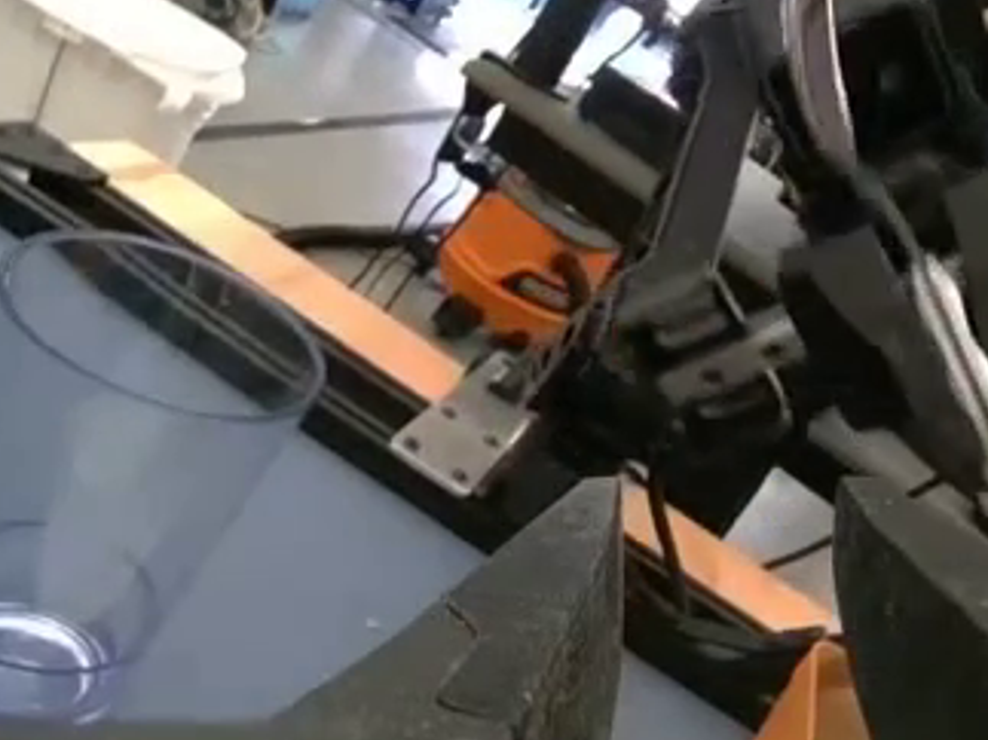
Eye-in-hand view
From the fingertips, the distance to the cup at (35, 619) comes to 24.6 cm.
